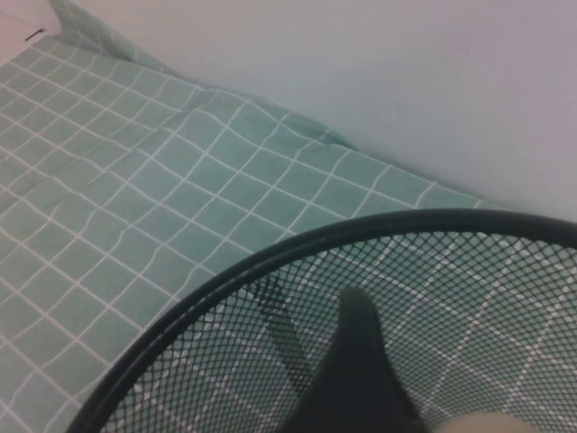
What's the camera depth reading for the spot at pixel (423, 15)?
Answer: roughly 41.7 centimetres
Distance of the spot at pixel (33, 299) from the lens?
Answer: roughly 56.7 centimetres
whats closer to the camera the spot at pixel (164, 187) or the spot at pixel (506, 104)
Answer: the spot at pixel (506, 104)
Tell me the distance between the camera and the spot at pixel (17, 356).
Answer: roughly 52.8 centimetres
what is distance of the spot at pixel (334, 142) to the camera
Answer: roughly 63.8 centimetres
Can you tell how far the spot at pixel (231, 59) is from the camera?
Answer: roughly 65.4 centimetres
